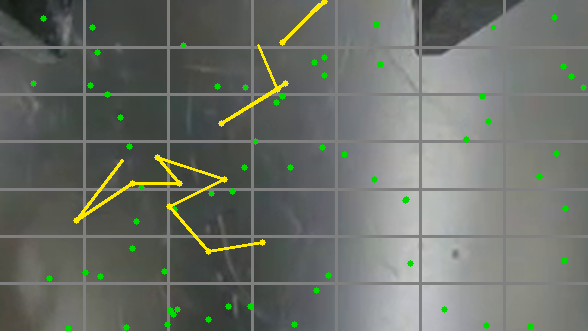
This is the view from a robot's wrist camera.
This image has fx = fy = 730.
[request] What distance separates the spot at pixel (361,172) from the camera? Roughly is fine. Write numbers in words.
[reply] thirty-three centimetres
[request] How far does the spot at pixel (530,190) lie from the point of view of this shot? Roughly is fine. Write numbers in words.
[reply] thirty-three centimetres
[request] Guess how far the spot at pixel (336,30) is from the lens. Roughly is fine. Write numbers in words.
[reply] twenty-nine centimetres
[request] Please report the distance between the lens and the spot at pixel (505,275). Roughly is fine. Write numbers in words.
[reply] thirty-seven centimetres
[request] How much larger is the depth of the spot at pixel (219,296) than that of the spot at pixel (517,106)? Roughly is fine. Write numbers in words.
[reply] ten centimetres
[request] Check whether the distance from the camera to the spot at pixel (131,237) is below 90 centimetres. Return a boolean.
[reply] true
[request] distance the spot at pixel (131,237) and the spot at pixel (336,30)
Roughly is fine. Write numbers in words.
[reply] sixteen centimetres
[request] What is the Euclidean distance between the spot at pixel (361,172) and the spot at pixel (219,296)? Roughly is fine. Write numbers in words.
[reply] twelve centimetres
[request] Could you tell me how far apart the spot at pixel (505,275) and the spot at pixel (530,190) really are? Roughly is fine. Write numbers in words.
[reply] six centimetres
